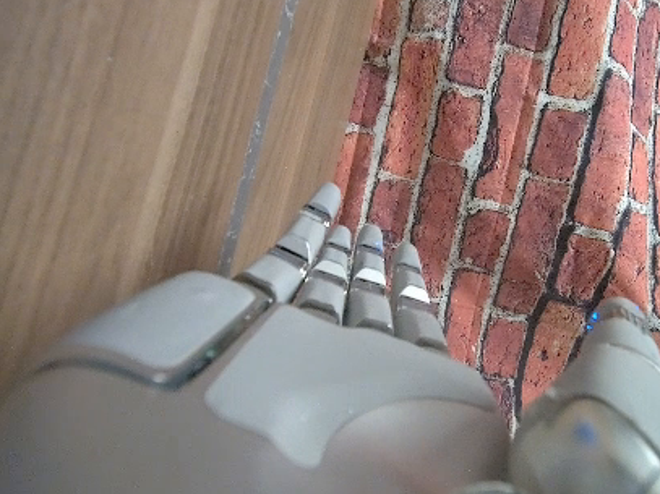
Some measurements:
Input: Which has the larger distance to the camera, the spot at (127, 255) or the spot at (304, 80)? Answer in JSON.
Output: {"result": "spot at (304, 80)"}
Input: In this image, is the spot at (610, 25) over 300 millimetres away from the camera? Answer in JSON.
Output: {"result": true}
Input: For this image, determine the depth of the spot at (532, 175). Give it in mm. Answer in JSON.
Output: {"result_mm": 438}
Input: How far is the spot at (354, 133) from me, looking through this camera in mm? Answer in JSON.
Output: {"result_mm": 519}
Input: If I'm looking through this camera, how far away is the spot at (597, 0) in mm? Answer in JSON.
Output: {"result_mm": 400}
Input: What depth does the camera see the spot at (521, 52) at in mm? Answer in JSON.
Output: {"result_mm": 437}
